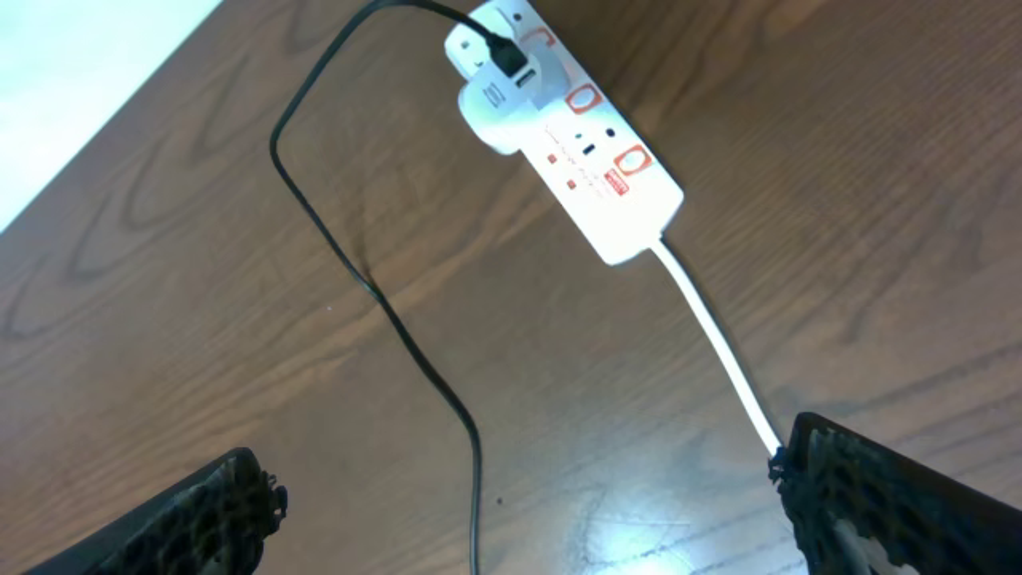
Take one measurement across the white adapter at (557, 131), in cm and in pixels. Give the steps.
Physical size ≈ 6.5 cm
Edge pixels: (527, 157), (603, 94)
Size in pixels = √((603 - 527)² + (157 - 94)²) = 99 px
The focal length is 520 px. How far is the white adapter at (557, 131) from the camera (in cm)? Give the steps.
Distance = focal length × physical size / size in pixels = 520 × 6.5 / 99 = 34.1 cm
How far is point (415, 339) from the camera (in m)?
0.395
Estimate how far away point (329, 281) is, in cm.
42.1
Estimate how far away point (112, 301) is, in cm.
49.5
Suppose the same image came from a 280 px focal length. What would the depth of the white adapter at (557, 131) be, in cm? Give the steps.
Distance = focal length × physical size / size in pixels = 280 × 6.5 / 99 = 18.4 cm
